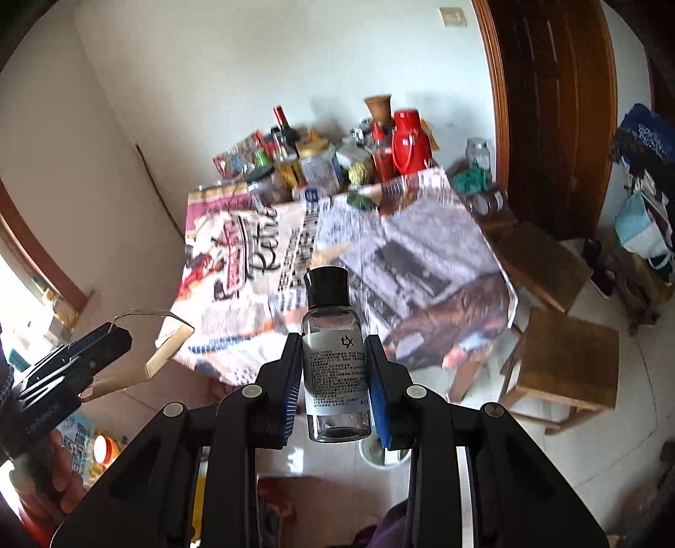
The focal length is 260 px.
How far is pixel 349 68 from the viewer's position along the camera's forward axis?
0.676 meters

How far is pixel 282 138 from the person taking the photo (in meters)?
0.709

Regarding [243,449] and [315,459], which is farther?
[315,459]

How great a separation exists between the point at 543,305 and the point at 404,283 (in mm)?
566

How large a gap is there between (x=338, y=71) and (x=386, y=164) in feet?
1.376

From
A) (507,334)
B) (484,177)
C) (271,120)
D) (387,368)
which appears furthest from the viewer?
(507,334)

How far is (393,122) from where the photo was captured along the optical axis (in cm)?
61.1

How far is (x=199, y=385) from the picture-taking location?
42.91 inches

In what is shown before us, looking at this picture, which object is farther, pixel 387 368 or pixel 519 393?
pixel 519 393

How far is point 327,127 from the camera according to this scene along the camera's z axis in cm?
85.4

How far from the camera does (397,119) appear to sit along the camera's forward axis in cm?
53.6

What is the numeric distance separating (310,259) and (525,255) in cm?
69.4

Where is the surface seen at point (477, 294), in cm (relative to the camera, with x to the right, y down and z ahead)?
(23.3, 2.4, 36.4)

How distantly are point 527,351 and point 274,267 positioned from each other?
0.666 meters

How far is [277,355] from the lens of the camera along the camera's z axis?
0.479m

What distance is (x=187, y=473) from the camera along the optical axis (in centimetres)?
4.8

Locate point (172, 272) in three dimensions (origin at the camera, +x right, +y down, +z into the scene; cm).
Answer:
(-75.5, -2.9, 108.7)

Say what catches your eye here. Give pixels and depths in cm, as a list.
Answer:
- white bin (376,455): 73.2 cm
- small bottle (333,350): 9.7 cm
